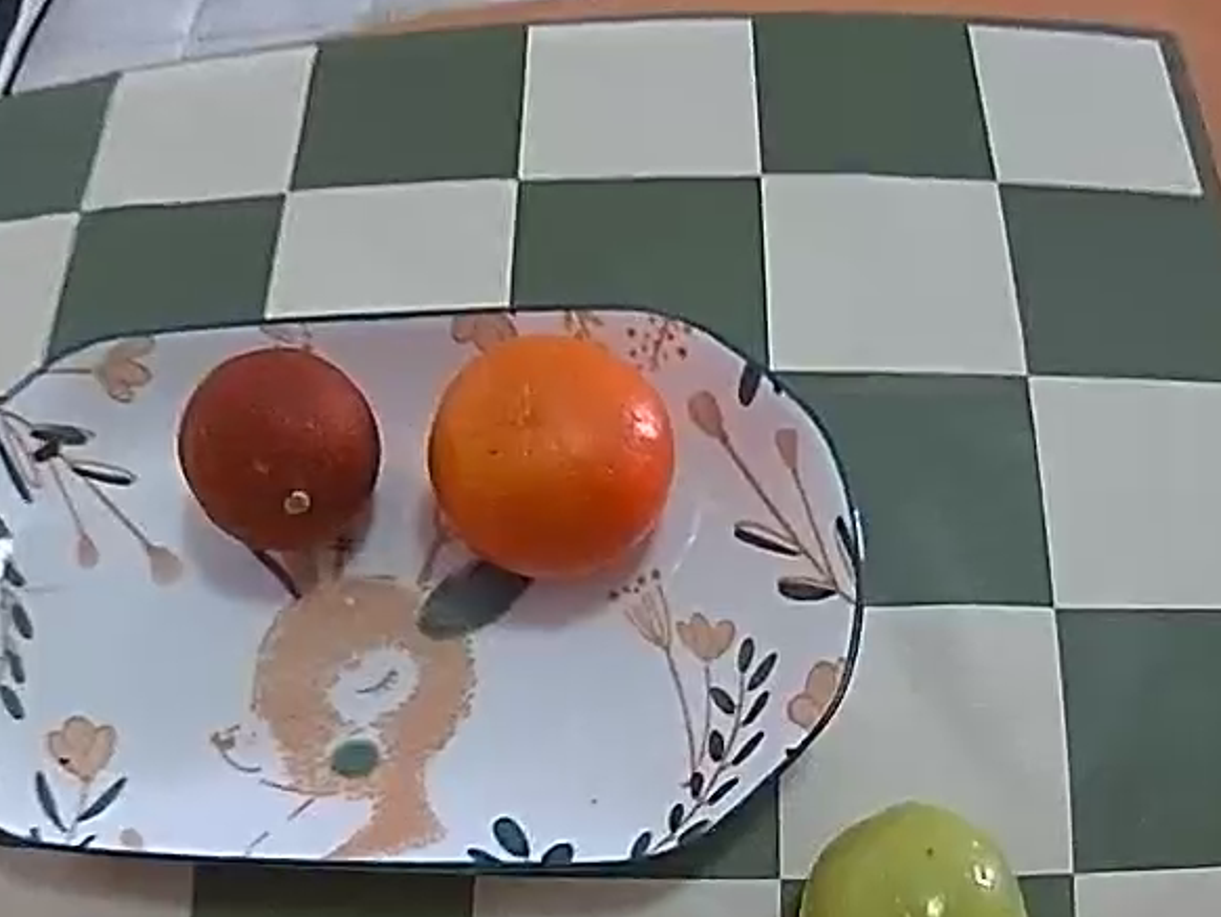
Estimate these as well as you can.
1. Suppose the dark red fruit seen at 282,443 got nudged directly away from the orange seen at 554,456. Would it move to the right or left in the image?
[A] right [B] left
B
2. Would the oval floral plate seen at 99,693 take up less room on the table than the orange seen at 554,456?
[A] no [B] yes
A
3. If a gripper carried one of them right in front of its camera, which would leave less of the scene visible, the oval floral plate seen at 99,693 or the orange seen at 554,456?
[A] the oval floral plate [B] the orange
A
4. If the image is cropped to the columns between its left edge and the orange seen at 554,456's center, is the dark red fruit seen at 282,443's center inside the crop?
[A] yes [B] no
A
5. Pushing the oval floral plate seen at 99,693 leftward: does that bring it nearer the image centre?
[A] no [B] yes
A
6. Would the oval floral plate seen at 99,693 sit on the right once the photo is rotated through 180 degrees?
[A] no [B] yes
B
